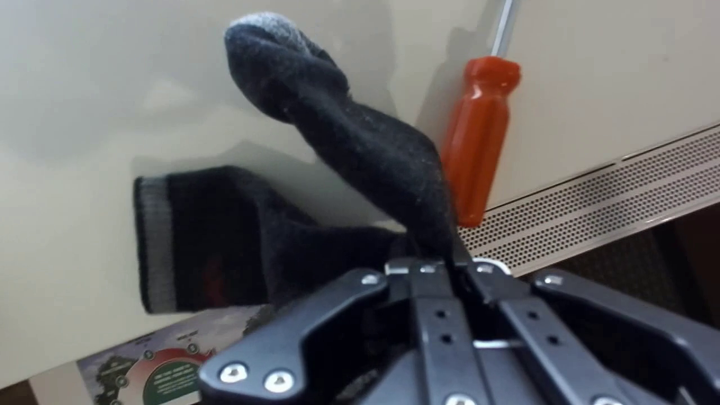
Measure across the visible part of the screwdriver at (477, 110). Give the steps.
Physical span ≈ 3.0 cm
Edges: (454, 104), (509, 119)
Apparent span = √((509 - 454)² + (119 - 104)²) = 57 px
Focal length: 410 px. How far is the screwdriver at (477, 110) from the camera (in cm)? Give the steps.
Depth = focal length × physical span / apparent span = 410 × 3.0 / 57 = 21.6 cm
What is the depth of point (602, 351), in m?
0.108
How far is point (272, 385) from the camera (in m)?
0.085
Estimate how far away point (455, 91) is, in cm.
23.9
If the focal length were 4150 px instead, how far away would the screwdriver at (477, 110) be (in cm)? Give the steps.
Depth = focal length × physical span / apparent span = 4150 × 3.0 / 57 = 218.4 cm
